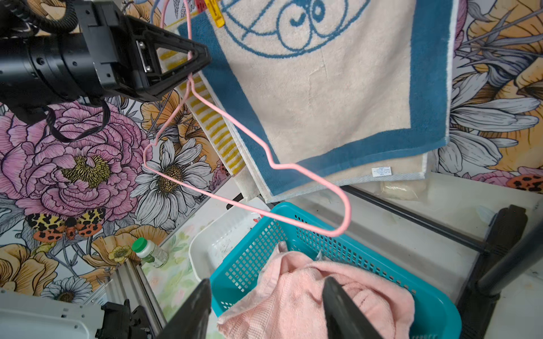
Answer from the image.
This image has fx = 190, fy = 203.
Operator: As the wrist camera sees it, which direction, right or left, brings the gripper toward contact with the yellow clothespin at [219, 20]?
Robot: left
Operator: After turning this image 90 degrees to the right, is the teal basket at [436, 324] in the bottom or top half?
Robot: bottom
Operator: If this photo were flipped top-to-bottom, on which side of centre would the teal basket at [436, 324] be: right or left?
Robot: right
